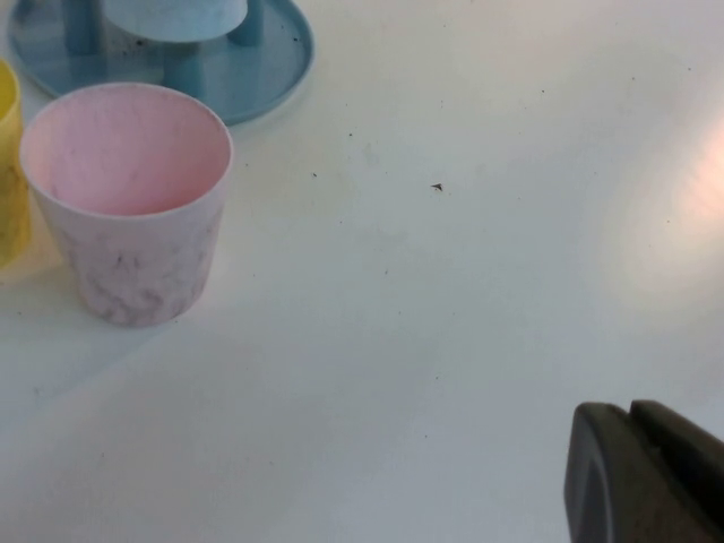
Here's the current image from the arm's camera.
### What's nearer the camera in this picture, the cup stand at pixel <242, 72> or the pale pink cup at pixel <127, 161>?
the pale pink cup

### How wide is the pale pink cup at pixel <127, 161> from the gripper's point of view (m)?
0.075 m

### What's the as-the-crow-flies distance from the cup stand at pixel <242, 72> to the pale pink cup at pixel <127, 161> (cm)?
16.6 cm

